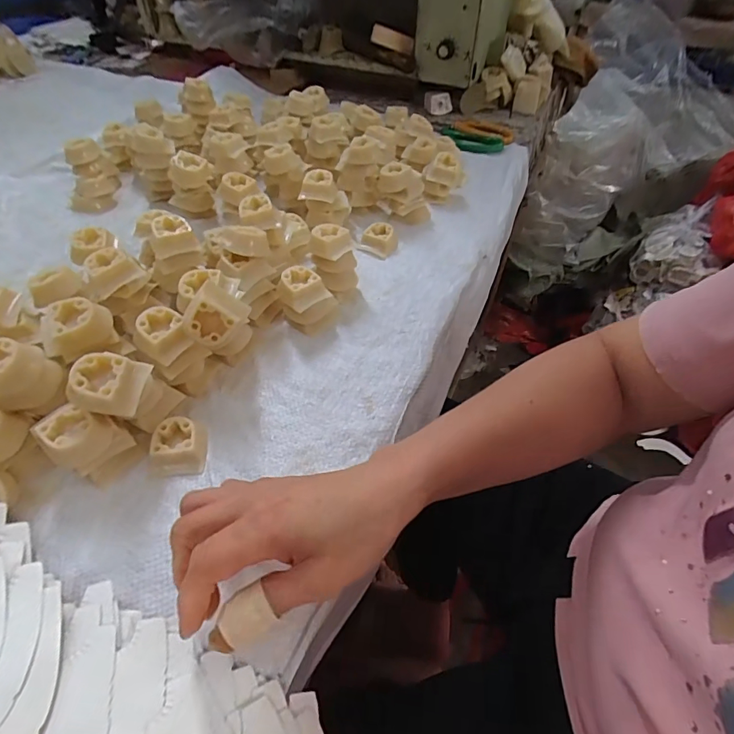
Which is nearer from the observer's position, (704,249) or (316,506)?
(316,506)

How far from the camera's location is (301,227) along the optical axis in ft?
1.596

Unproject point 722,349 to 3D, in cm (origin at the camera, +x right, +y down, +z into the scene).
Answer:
(19.2, -1.0, 24.2)

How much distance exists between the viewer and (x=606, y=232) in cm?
126.9

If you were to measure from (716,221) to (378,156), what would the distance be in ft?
3.368

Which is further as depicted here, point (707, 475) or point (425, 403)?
point (425, 403)

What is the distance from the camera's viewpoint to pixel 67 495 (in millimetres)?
310

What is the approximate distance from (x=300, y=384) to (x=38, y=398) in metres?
0.184

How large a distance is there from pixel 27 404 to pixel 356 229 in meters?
0.369

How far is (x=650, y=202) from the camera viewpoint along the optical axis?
54.99 inches

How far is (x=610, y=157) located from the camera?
46.14 inches

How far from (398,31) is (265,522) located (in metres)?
0.837

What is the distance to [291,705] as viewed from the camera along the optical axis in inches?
9.29

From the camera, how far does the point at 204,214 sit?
55.2 centimetres

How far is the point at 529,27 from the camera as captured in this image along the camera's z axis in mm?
879

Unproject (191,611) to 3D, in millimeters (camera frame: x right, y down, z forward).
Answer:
(-80, 112, 205)

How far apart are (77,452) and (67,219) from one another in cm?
39.1

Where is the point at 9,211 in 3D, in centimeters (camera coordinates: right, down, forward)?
(-42.7, -18.6, 53.7)

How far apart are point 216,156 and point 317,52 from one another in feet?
1.517

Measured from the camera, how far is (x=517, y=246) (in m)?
1.208

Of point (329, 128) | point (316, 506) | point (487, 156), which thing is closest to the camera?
point (316, 506)

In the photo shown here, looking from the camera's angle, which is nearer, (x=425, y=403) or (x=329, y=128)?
(x=425, y=403)

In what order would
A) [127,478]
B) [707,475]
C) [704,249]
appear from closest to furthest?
1. [707,475]
2. [127,478]
3. [704,249]
